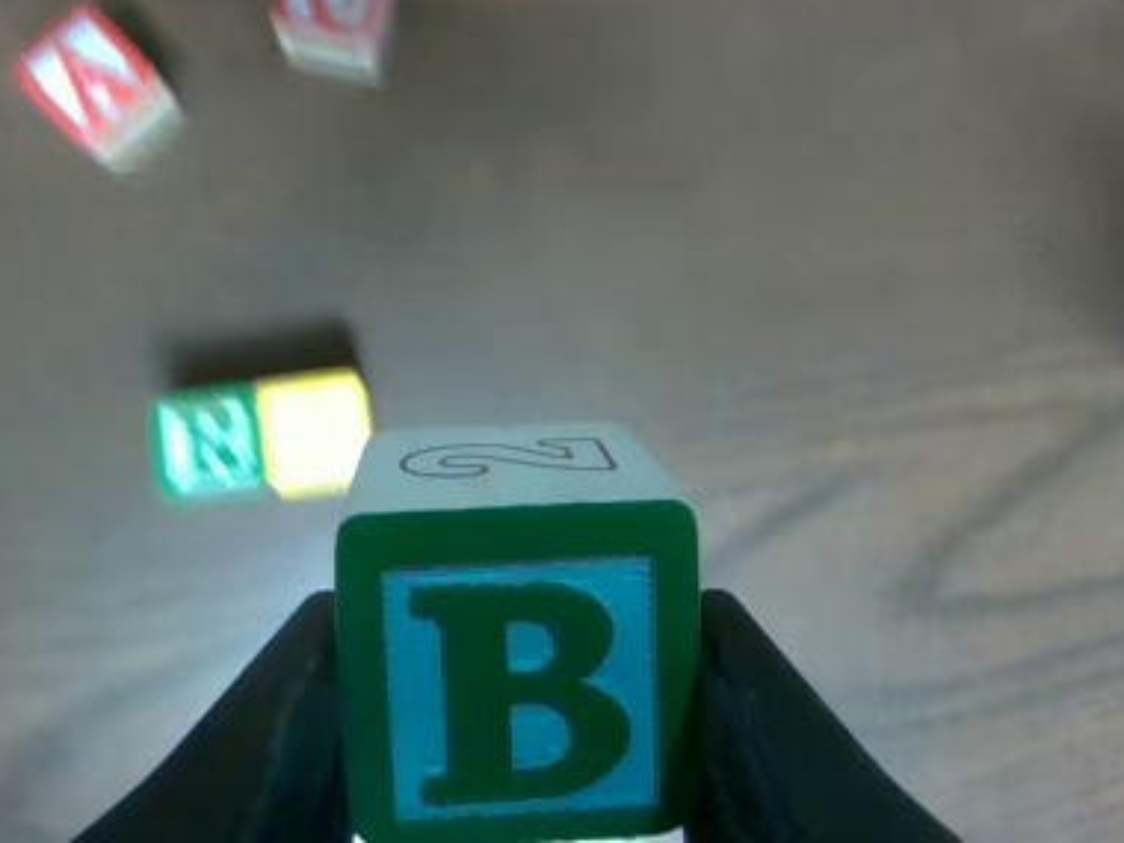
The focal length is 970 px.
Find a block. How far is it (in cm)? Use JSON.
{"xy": [516, 536], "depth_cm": 7.7}
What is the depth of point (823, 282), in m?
0.327
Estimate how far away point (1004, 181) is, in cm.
33.7
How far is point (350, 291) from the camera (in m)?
0.307
